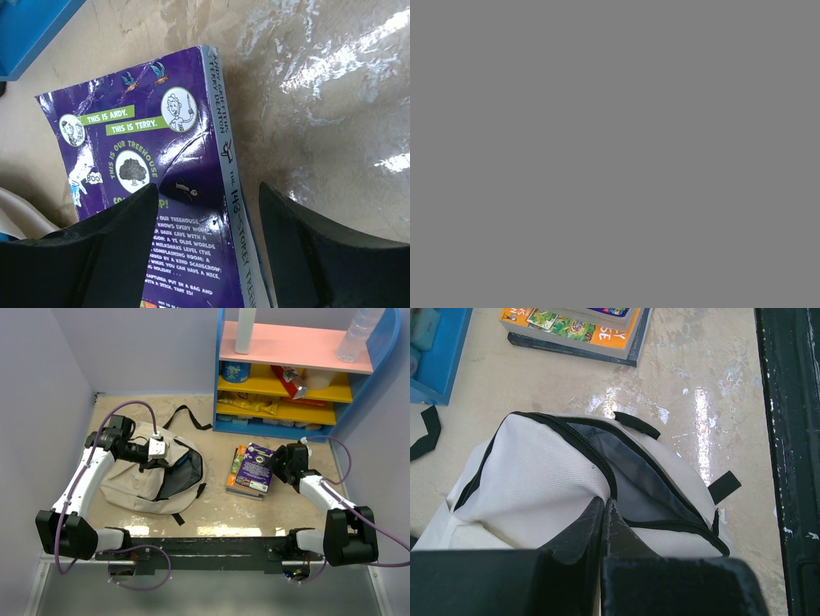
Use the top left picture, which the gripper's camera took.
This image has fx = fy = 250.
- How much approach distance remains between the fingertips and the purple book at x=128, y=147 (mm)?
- Approximately 22 millimeters.
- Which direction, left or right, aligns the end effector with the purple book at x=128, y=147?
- Left.
